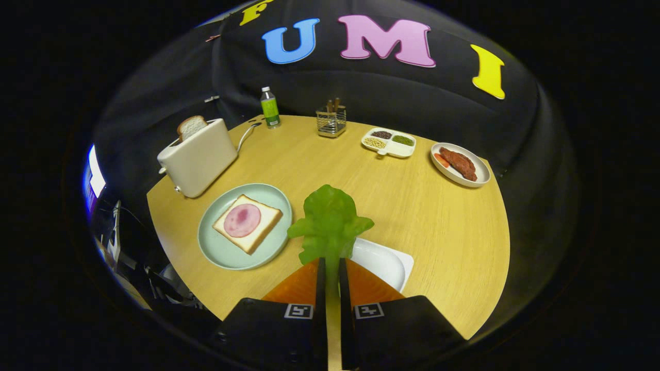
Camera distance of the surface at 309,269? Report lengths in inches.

Around 4.8 in.

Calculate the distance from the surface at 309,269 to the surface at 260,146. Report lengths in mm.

Around 517 mm.

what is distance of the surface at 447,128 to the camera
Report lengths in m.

Around 0.497 m.

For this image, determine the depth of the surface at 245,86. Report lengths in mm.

Around 704 mm.

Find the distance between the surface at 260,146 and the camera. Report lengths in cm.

Around 51.2 cm.

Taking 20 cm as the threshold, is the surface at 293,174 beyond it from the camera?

Yep.

